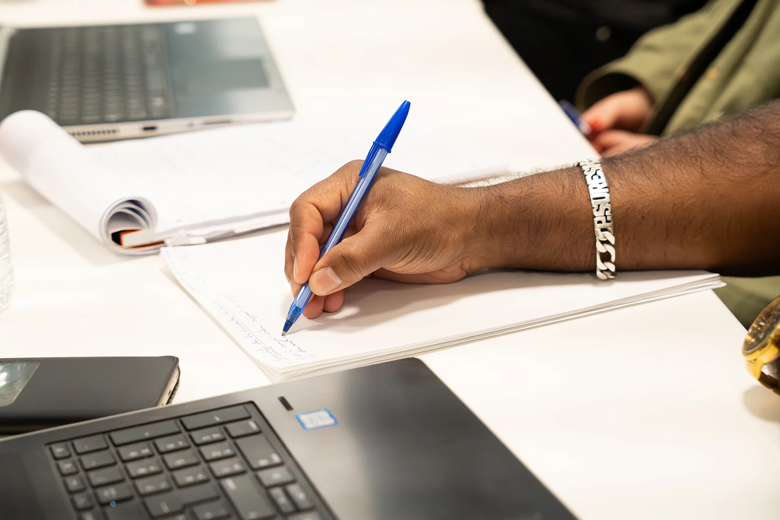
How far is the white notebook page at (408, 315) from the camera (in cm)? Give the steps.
Endpoints: (241, 346), (717, 276)
Physical span ≈ 29.9 cm
Apparent span = √((717 - 241)² + (346 - 276)²) = 481 px
Focal length ≈ 1920 px
Depth = focal length · physical span / apparent span = 1920 · 29.9 / 481 = 119.4 cm
